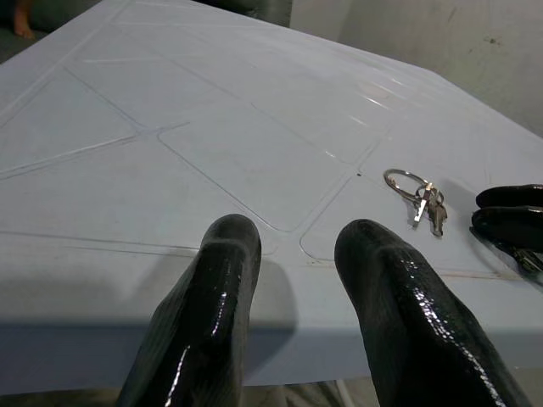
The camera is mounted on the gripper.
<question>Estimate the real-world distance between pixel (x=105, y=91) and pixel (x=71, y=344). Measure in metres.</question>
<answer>0.189 m</answer>
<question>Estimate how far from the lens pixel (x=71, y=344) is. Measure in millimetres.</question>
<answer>107 mm</answer>
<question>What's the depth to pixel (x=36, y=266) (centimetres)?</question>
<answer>11.1 cm</answer>
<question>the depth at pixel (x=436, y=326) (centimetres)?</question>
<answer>6.0 cm</answer>
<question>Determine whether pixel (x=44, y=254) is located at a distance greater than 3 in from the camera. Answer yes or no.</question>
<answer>yes</answer>
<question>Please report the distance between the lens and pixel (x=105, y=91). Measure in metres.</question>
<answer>0.239 m</answer>
